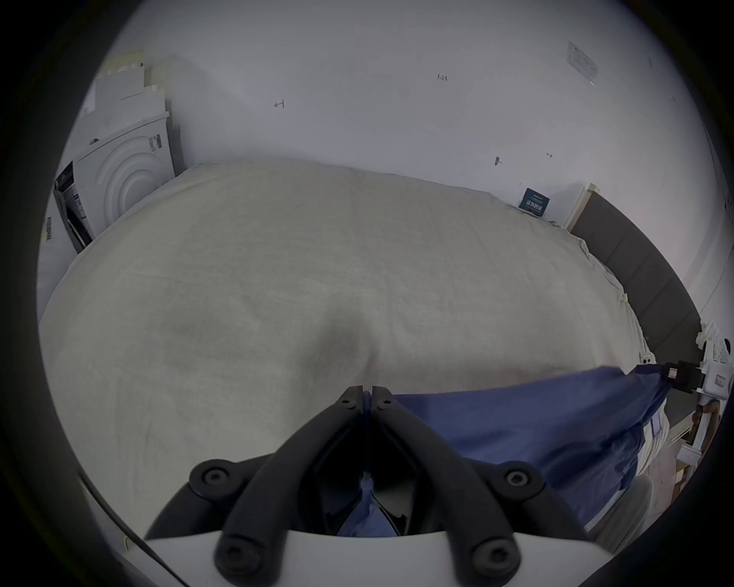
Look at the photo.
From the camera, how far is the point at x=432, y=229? Approx. 49.1 centimetres.
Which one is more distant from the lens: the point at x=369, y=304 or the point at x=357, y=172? The point at x=357, y=172.
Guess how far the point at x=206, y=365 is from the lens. Approx. 21.1 centimetres.
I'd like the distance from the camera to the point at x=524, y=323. Approx. 33.3 centimetres.
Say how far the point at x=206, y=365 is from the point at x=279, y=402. Approx. 10.8 centimetres.
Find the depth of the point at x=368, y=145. Approx. 78.3 centimetres.
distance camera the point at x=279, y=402 Approx. 20.5 centimetres.
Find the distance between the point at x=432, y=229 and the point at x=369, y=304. Approx. 29.2 centimetres.
